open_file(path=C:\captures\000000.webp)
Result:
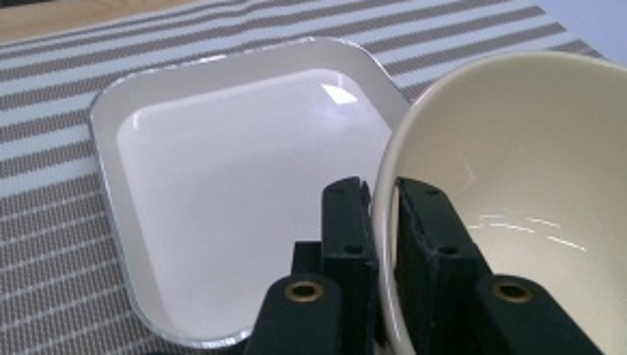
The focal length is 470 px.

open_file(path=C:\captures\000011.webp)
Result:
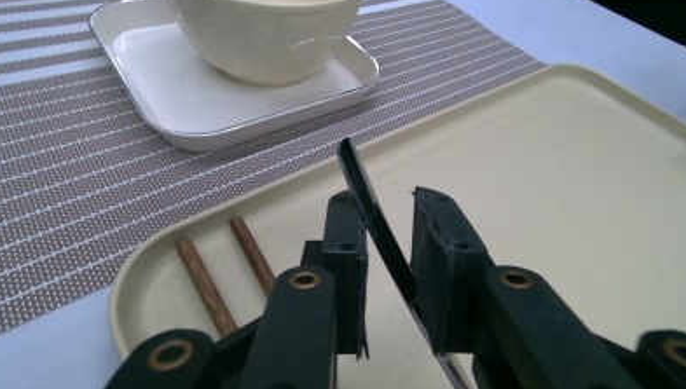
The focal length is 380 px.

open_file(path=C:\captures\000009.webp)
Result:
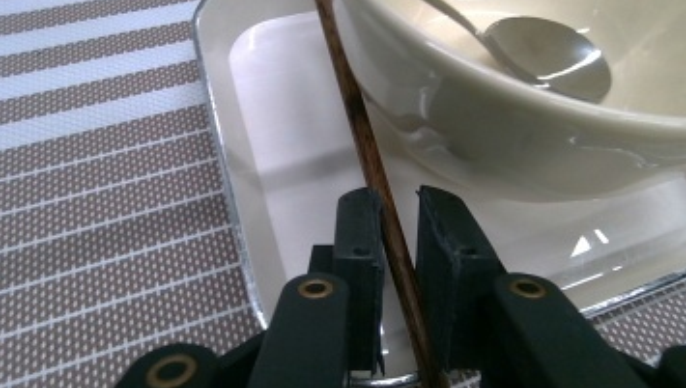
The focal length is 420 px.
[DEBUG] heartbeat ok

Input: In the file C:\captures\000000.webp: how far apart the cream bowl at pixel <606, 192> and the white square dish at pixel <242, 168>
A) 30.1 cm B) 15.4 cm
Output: B
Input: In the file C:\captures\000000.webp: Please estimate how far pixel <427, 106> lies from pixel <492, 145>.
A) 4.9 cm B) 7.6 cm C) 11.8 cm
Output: A
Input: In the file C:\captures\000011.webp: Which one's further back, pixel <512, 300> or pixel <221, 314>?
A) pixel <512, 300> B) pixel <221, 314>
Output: B
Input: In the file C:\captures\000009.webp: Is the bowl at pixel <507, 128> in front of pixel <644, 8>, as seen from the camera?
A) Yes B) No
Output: A
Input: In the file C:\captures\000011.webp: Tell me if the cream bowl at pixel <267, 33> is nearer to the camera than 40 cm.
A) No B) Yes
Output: B
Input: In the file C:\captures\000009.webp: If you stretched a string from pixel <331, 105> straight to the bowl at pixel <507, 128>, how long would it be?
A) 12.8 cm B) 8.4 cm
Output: B
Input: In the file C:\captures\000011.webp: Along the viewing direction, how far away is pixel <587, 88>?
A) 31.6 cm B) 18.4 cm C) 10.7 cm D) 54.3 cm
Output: A
